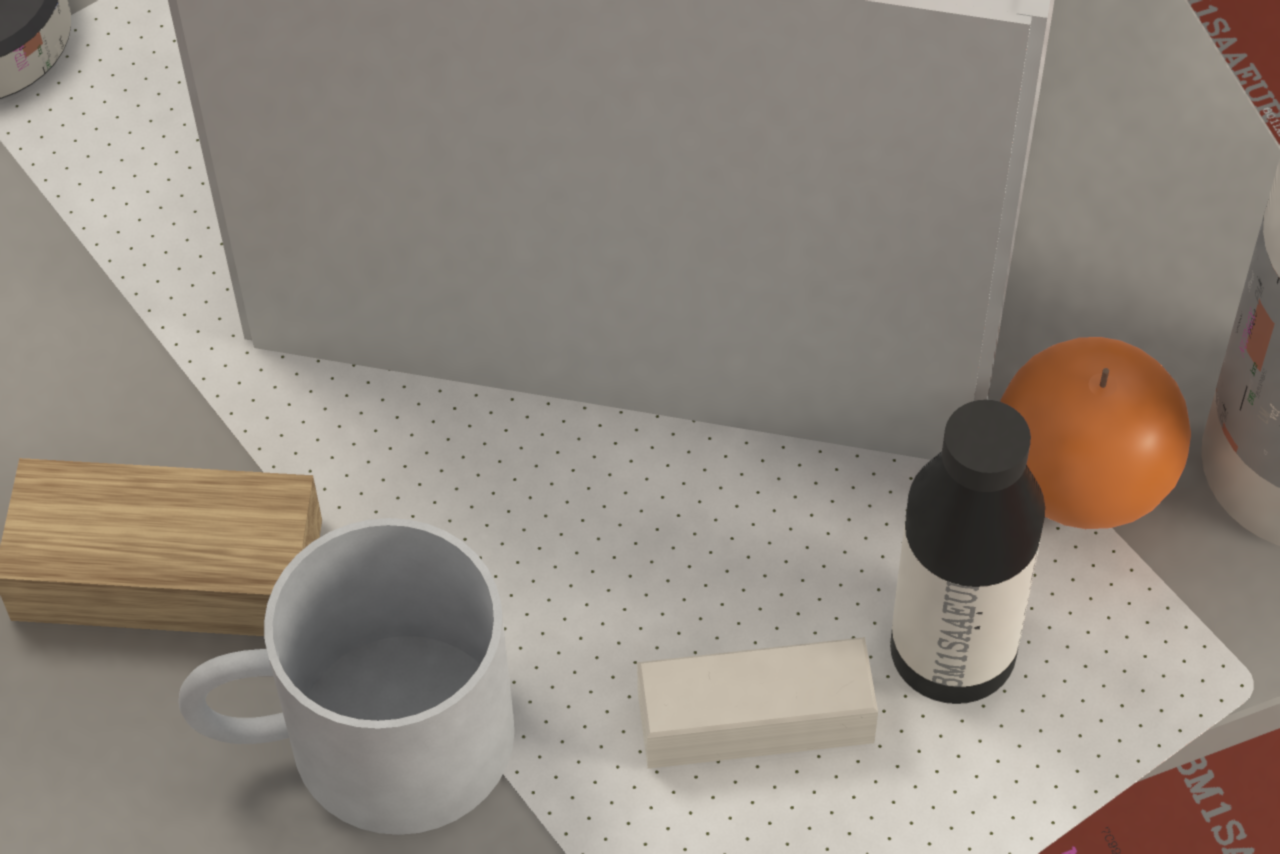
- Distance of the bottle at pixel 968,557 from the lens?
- 106.9 centimetres
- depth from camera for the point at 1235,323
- 114.9 centimetres
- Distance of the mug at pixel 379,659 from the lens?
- 117.3 centimetres
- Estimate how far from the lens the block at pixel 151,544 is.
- 116.6 centimetres
